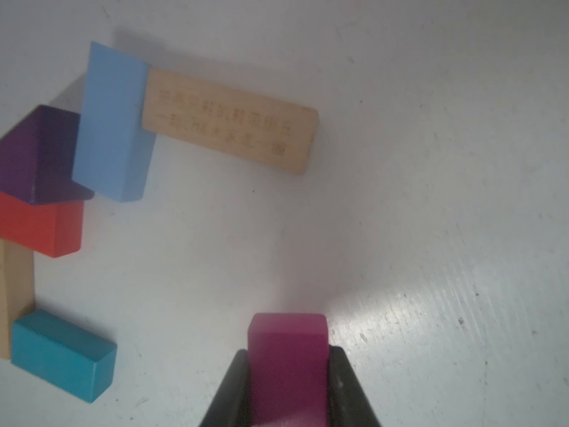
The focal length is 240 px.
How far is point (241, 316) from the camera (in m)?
0.13
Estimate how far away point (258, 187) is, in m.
0.11
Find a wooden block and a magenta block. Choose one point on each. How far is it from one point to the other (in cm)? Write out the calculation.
Wooden block: at (1, 261), depth ~ 13.3 cm
Magenta block: at (287, 338), depth ~ 7.8 cm
Gap across the image ~ 15.1 cm
Depth gap = 13.3 - 7.8 = 5.5 cm
Total distance = sqrt(gap across the image**2 + depth gap**2) = sqrt(15.1**2 + 5.5**2) = 16.1 cm
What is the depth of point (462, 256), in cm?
10.0
